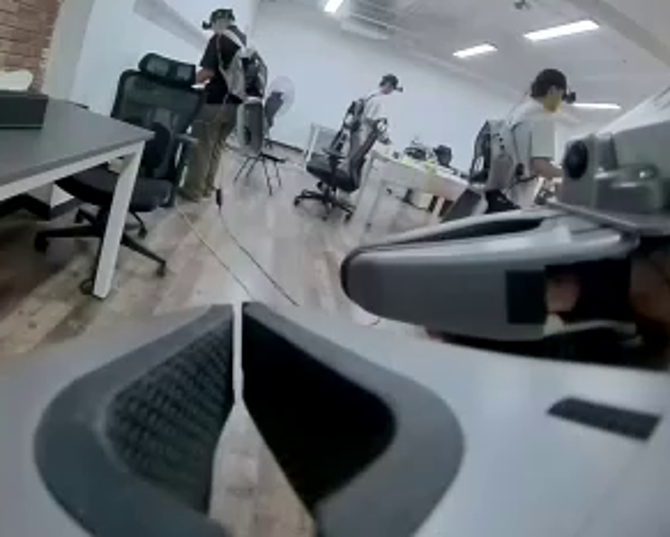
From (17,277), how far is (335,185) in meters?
3.09

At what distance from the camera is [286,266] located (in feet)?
7.76

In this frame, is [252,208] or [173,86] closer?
[173,86]

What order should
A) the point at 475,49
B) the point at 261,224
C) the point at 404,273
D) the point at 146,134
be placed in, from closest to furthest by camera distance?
the point at 404,273 < the point at 146,134 < the point at 261,224 < the point at 475,49

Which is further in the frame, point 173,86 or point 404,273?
point 173,86

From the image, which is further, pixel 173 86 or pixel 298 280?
pixel 298 280

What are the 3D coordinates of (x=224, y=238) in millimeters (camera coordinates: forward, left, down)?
(2303, 738, -180)

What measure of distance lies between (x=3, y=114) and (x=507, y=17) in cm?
551.7

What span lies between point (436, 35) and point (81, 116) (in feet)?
17.45

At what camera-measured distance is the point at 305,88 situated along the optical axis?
4.61 m

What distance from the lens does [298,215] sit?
3.41m

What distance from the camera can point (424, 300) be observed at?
0.420ft

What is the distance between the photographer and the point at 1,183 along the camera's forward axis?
40.3 cm

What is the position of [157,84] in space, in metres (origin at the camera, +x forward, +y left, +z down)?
(1.554, 0.966, -0.992)

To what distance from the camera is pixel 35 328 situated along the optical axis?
1.00m

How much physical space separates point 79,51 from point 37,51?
0.702 feet

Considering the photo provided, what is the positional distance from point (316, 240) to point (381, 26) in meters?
3.63

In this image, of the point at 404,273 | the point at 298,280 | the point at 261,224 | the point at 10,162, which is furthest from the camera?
the point at 261,224

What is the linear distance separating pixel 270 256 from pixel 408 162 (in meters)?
2.41

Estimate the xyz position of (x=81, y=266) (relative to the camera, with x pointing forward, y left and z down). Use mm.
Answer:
(1381, 1153, 66)

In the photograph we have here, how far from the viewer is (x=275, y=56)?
4340 mm

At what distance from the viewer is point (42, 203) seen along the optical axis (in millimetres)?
1425

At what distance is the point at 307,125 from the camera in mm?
4837
